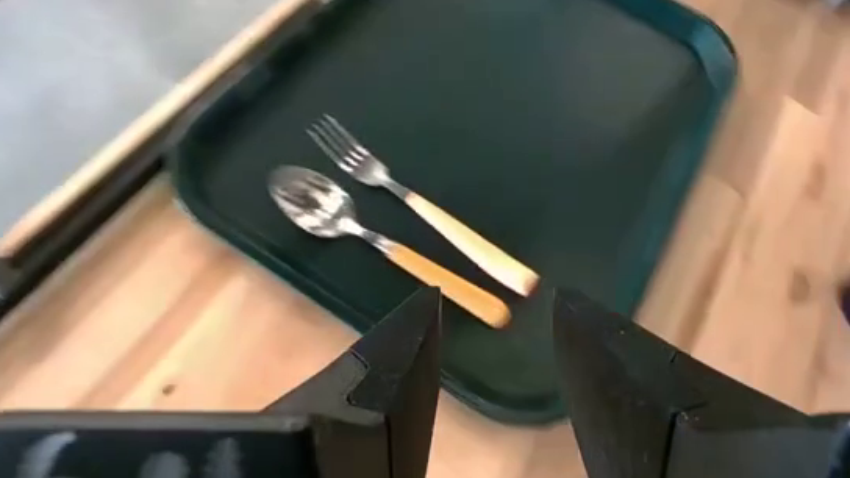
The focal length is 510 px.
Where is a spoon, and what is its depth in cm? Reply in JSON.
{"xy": [313, 200], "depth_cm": 36.6}
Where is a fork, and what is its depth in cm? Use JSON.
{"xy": [339, 146], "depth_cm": 40.3}
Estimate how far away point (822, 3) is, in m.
0.588
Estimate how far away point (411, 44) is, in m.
0.460
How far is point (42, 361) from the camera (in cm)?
31.1
